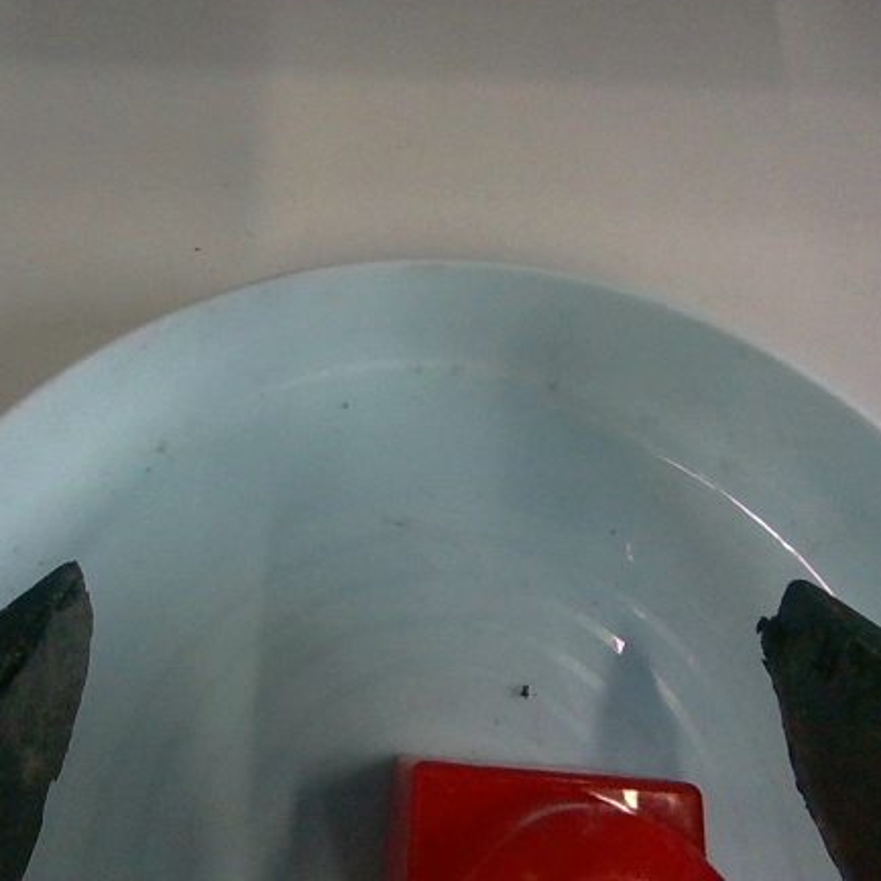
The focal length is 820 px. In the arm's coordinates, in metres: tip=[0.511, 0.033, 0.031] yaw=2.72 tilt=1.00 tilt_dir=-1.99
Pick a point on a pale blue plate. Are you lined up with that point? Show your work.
Pale blue plate: pixel (304, 495)
Where the gripper would land if lowered vertically: (413, 639)
Error right in the image ≈ -0.018 m
Error up in the image ≈ 0.023 m
Image right, in the arm's axes = (cos(yaw), sin(yaw)) = (cos(2.72), sin(2.72)) = (-0.912, 0.409)
Image up, in the arm's axes = (-sin(yaw), cos(yaw)) = (-0.409, -0.912)
Move = error right × image right + error up × image up = -0.018 × (-0.912, 0.409) + 0.023 × (-0.409, -0.912) = (0.007, -0.028) m
New position = tip + move = (0.511, 0.033) + (0.007, -0.028) = (0.518, 0.005) m
Distance to move = √(0.007² + (-0.028)²) = 0.029 m
Lined up (within 0.02 m)? 0.029 ≥ 0.02, so no
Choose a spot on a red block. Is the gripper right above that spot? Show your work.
Red block: pixel (556, 827)
Where the gripper would land if lowered vertically: (413, 639)
Error right in the image ≈ 0.015 m
Error up in the image ≈ -0.026 m
Image right, in the arm's axes = (cos(yaw), sin(yaw)) = (cos(2.72), sin(2.72)) = (-0.912, 0.409)
Image up, in the arm's axes = (-sin(yaw), cos(yaw)) = (-0.409, -0.912)
Move = error right × image right + error up × image up = 0.015 × (-0.912, 0.409) + (-0.026) × (-0.409, -0.912) = (-0.003, 0.030) m
New position = tip + move = (0.511, 0.033) + (-0.003, 0.030) = (0.508, 0.063) m
Distance to move = √((-0.003)² + 0.030²) = 0.030 m
Lined up (within 0.02 m)? 0.030 ≥ 0.02, so no
